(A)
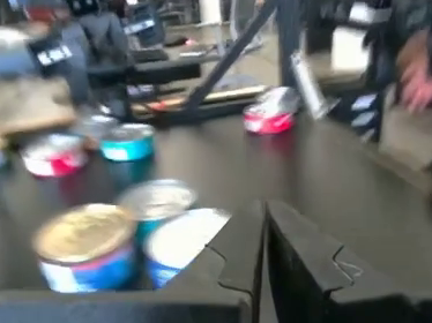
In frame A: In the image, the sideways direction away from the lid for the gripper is right.
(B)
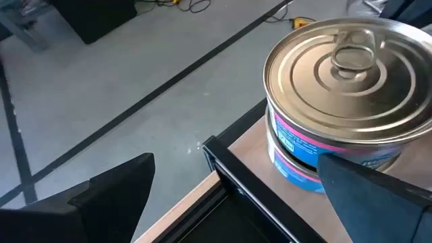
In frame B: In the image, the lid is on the right.
